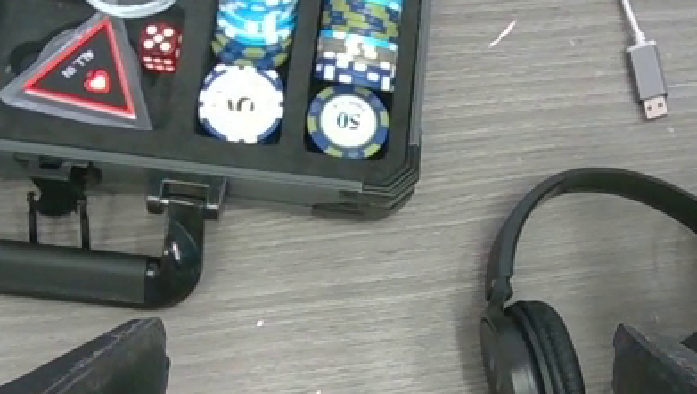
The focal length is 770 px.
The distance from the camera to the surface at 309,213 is 41.3 cm.
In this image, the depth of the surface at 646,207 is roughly 42.7 cm.
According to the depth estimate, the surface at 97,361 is 11.8 cm from the camera.
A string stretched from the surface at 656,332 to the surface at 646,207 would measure 7.2 cm.
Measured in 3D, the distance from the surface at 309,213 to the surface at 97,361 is 29.6 cm.
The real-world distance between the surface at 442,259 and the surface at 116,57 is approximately 19.1 cm.
